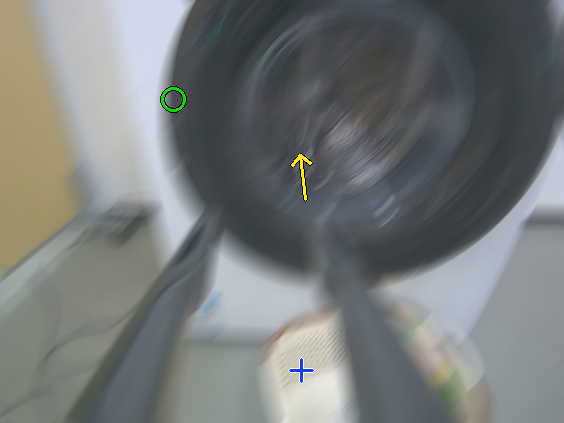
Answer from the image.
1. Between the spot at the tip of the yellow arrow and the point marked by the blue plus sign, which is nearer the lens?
The spot at the tip of the yellow arrow.
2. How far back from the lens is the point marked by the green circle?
13.9 inches.
